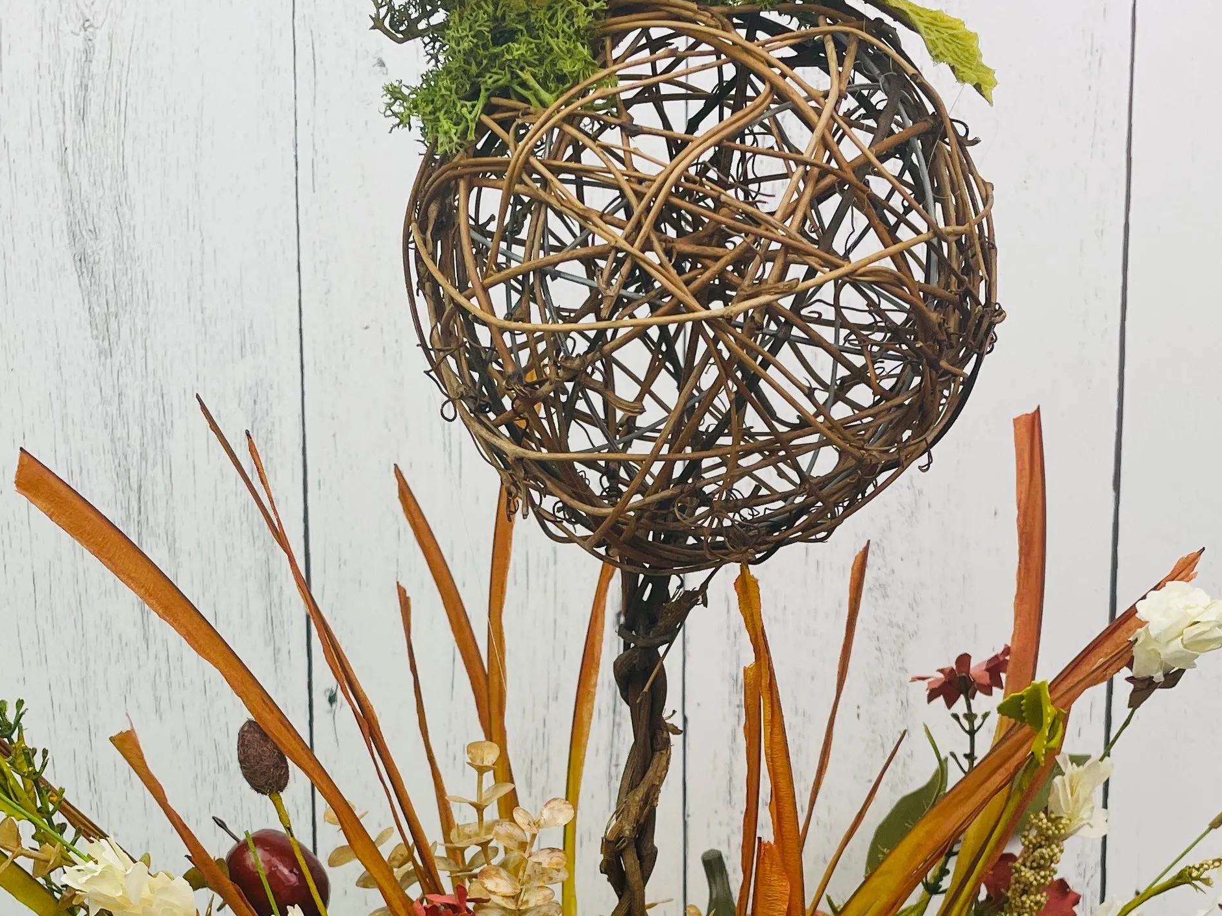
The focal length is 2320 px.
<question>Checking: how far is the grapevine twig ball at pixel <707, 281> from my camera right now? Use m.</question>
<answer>Roughly 0.590 m.</answer>
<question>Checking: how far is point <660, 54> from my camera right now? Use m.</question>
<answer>Roughly 0.620 m.</answer>
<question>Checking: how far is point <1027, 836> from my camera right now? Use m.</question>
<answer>Roughly 0.719 m.</answer>
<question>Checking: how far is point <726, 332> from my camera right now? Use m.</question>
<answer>Roughly 0.591 m.</answer>
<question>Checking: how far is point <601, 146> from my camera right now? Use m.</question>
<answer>Roughly 0.594 m.</answer>
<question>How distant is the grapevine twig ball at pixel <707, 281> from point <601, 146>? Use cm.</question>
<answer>Around 4.5 cm.</answer>
